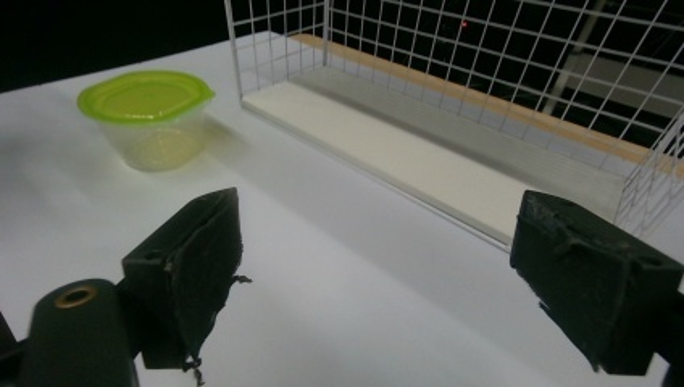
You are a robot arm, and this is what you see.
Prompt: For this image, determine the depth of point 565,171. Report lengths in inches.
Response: Approx. 13.4 inches.

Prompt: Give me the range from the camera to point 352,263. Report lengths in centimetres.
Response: Approx. 26.2 centimetres.

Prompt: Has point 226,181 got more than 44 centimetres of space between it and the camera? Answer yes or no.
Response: No.

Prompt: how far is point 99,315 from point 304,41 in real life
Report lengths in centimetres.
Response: Approx. 65.6 centimetres.

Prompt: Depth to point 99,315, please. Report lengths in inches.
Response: Approx. 2.3 inches.

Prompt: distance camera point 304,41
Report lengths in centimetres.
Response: Approx. 64.1 centimetres.

